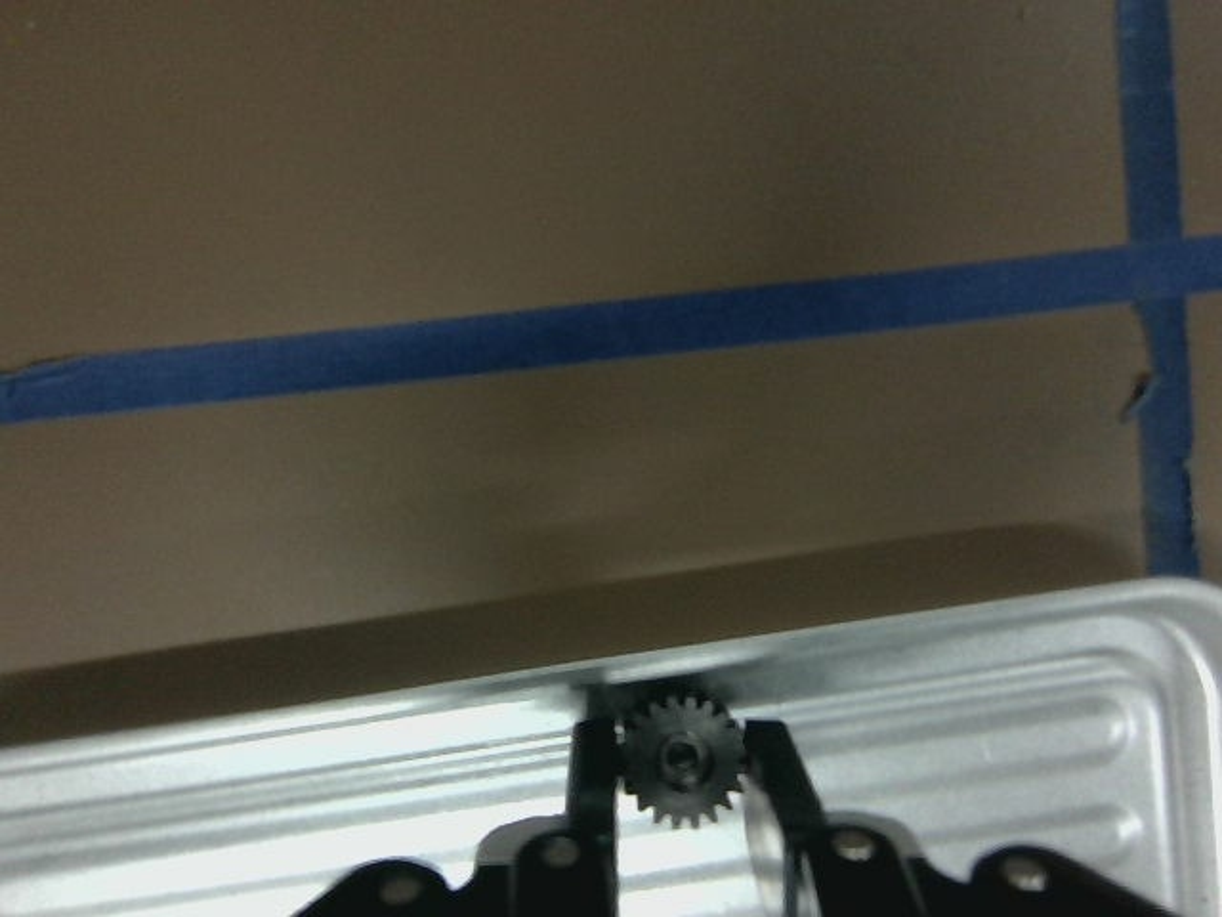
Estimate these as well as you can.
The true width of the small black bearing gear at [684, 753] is 0.019 meters.
